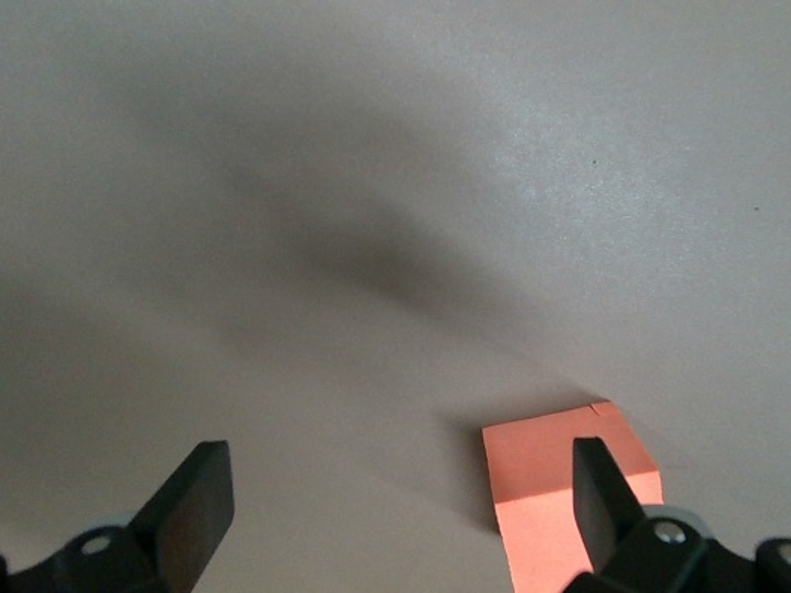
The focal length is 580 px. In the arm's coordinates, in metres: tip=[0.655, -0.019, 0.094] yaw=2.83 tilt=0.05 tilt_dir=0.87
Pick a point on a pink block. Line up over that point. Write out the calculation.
Pink block: pixel (530, 451)
Where the gripper would land: (419, 333)
Error right in the picture ≈ 0.047 m
Error up in the picture ≈ -0.042 m
Picture right, in the arm's axes = (cos(yaw), sin(yaw)) = (cos(2.83), sin(2.83)) = (-0.952, 0.307)
Picture up, in the arm's axes = (-sin(yaw), cos(yaw)) = (-0.307, -0.952)
Move = error right × picture right + error up × picture up = 0.047 × (-0.952, 0.307) + (-0.042) × (-0.307, -0.952) = (-0.032, 0.054) m
Target = tip + move = (0.655, -0.019) + (-0.032, 0.054) = (0.623, 0.035) m
Length of the move = √((-0.032)² + 0.054²) = 0.063 m
Lined up before the move (within 0.02 m)? 0.063 ≥ 0.02, so no
